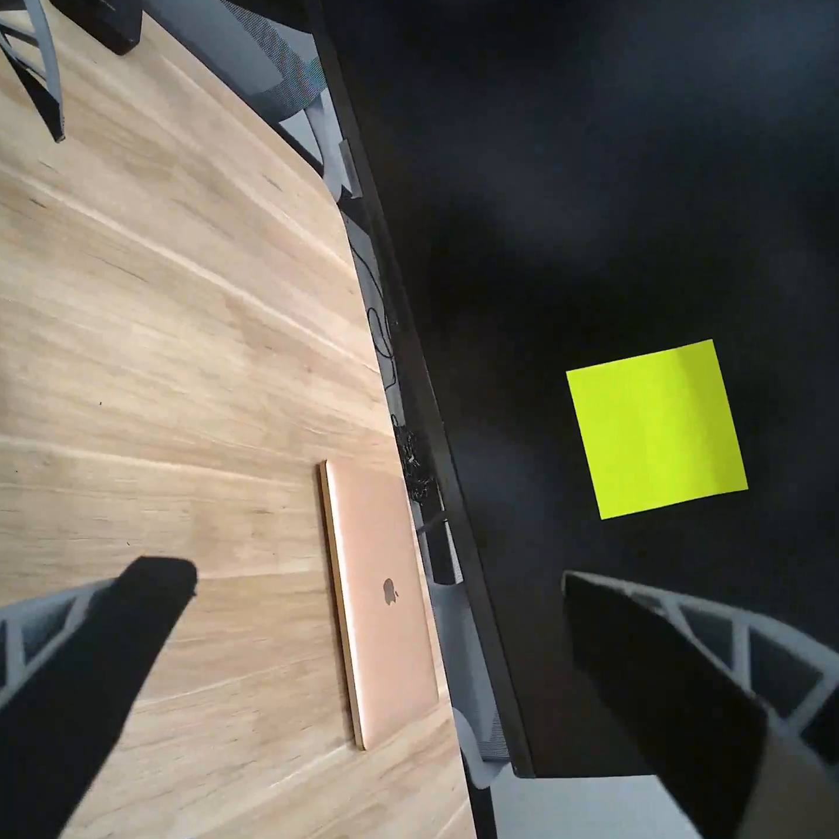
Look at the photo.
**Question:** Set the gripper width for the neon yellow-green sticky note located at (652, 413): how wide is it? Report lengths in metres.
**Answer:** 0.075m

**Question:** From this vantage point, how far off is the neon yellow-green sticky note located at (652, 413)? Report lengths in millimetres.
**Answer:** It's roughly 288mm from the lens.

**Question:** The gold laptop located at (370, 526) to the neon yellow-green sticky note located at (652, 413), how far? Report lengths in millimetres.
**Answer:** Around 438mm.

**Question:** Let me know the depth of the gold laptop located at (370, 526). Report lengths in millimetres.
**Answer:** 679mm from the camera.

